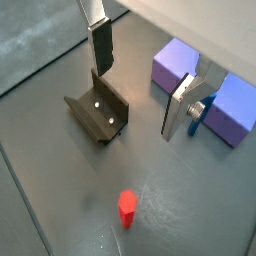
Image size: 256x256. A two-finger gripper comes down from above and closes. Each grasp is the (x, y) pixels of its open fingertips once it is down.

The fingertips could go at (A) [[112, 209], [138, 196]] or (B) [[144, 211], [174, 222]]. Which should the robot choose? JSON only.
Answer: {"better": "A", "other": "misses"}

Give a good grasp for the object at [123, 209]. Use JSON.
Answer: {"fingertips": [[112, 207], [142, 210]]}

